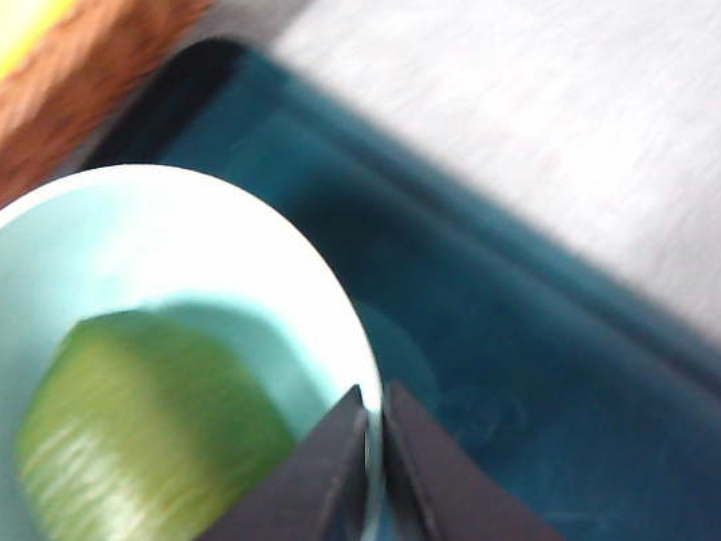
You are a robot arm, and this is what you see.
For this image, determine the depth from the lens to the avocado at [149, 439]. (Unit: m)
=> 0.126
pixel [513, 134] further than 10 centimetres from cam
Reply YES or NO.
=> YES
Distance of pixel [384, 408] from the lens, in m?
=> 0.110
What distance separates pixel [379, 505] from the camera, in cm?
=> 10.7
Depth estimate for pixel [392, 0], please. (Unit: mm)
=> 237
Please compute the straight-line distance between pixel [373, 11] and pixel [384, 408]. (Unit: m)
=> 0.180
